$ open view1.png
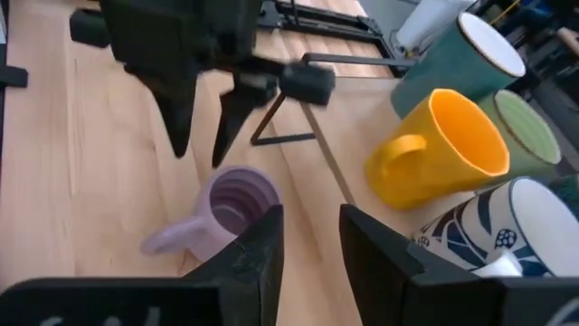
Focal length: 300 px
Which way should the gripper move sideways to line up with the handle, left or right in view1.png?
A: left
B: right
B: right

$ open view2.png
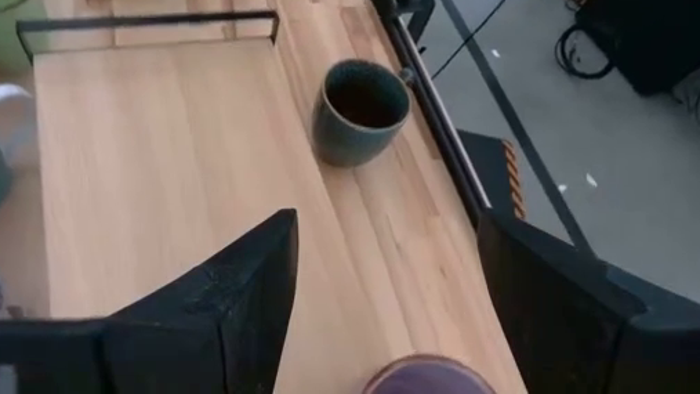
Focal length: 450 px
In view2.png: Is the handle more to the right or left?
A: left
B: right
A: left

